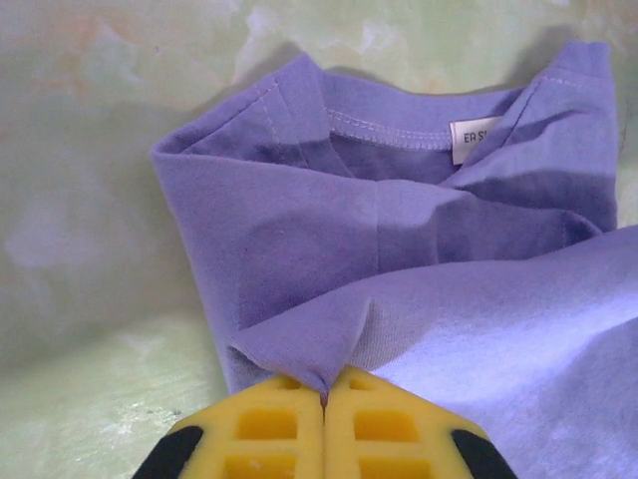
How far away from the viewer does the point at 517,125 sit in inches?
6.2
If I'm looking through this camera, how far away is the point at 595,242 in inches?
6.1
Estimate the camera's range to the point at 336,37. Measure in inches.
5.1
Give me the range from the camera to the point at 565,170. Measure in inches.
6.5
